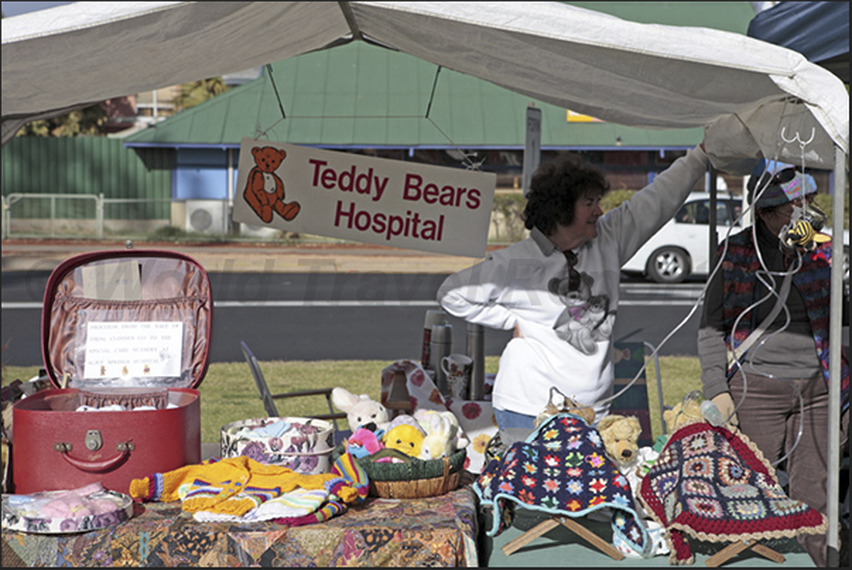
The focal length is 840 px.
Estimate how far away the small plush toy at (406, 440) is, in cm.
279.1
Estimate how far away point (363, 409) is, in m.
3.191
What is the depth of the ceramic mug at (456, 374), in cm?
401.2
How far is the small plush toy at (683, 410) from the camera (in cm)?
290.6
